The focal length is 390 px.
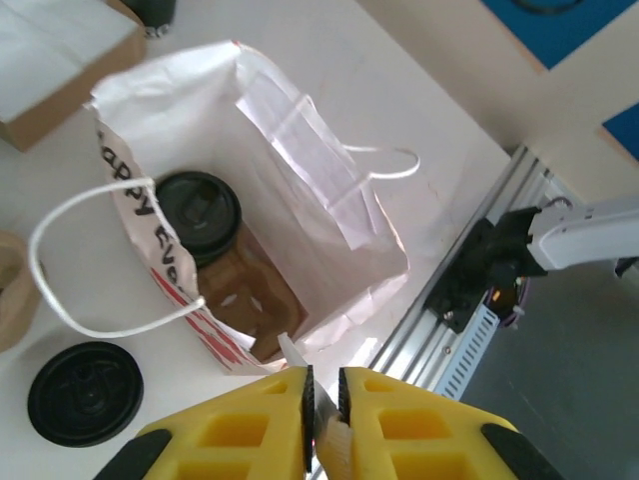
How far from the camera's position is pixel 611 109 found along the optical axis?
630 millimetres

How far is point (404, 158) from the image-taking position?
643 millimetres

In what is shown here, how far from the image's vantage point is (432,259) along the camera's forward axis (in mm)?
601

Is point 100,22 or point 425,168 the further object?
point 425,168

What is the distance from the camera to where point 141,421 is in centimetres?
40.6

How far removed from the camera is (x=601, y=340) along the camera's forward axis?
0.67 m

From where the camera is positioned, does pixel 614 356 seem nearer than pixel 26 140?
No

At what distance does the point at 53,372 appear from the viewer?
0.35m

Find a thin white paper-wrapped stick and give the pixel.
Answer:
(291, 350)

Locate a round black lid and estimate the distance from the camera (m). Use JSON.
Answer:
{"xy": [198, 205], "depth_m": 0.372}

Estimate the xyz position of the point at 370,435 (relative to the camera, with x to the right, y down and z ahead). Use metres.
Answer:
(0.008, 0.031, 0.061)

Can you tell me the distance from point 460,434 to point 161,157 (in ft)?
1.13

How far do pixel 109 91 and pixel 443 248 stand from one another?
0.51m

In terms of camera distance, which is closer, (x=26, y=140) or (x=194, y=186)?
(x=194, y=186)

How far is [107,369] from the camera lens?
14.91 inches

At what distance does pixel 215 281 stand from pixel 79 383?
161 mm

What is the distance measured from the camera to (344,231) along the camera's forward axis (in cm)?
31.6

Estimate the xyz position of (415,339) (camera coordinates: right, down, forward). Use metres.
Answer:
(0.134, 0.140, 0.550)

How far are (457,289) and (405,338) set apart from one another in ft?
0.38
